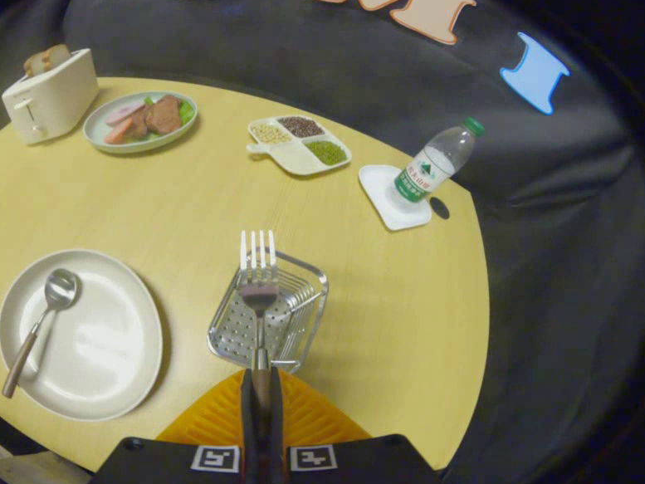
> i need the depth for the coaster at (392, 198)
That's 448 millimetres.
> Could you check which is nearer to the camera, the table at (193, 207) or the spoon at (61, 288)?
Going with the spoon.
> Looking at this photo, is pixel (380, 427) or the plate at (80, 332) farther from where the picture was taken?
It would be pixel (380, 427).
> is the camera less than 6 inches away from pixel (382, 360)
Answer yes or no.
No.
